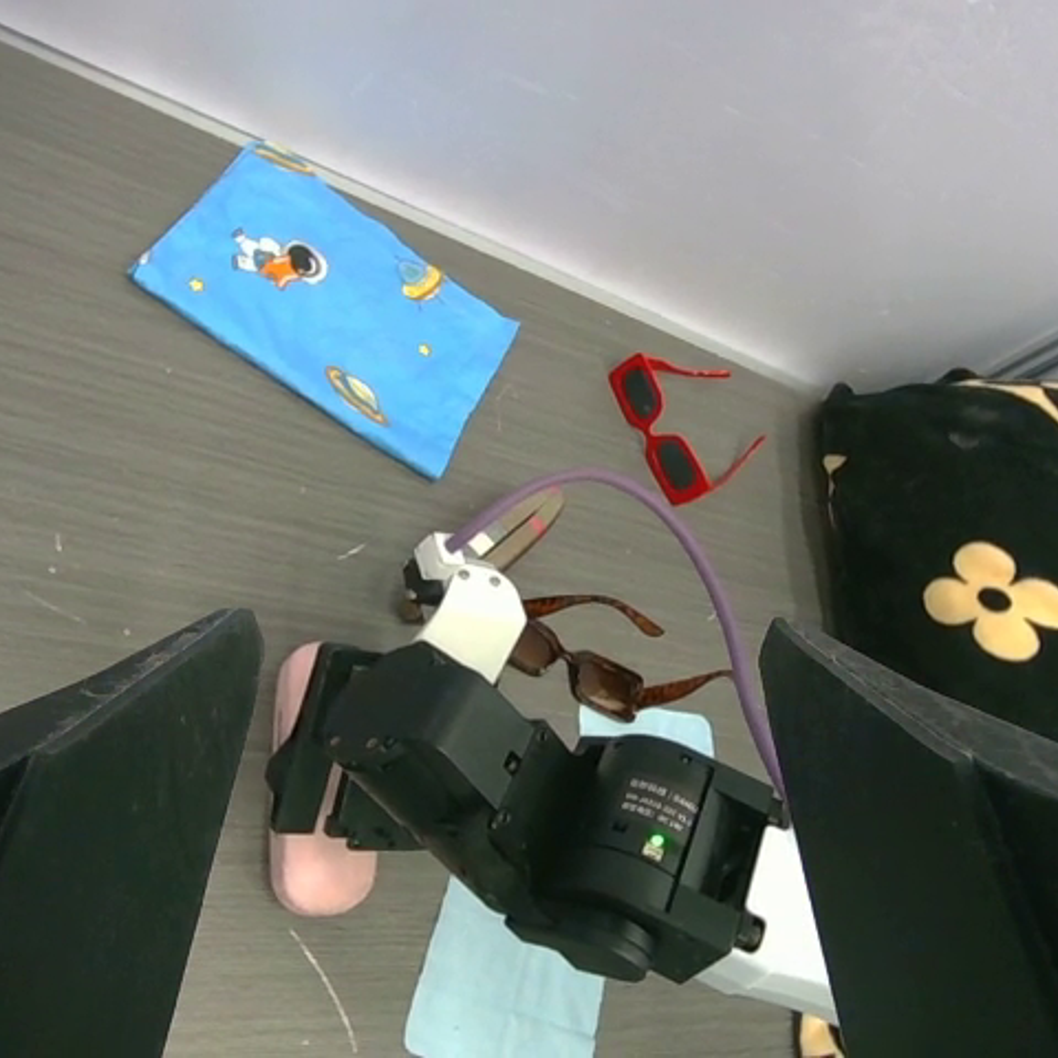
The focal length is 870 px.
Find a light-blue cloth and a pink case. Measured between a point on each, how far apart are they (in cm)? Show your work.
Light-blue cloth: at (296, 281), depth ~ 66.6 cm
Pink case: at (322, 876), depth ~ 48.7 cm
Difference in the image plane ~ 39.4 cm
Depth difference = 66.6 - 48.7 = 17.9 cm
Total distance = sqrt(difference in the image plane**2 + depth difference**2) = sqrt(39.4**2 + 17.9**2) = 43.3 cm
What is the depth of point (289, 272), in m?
0.67
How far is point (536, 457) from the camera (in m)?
0.74
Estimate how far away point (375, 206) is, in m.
0.75
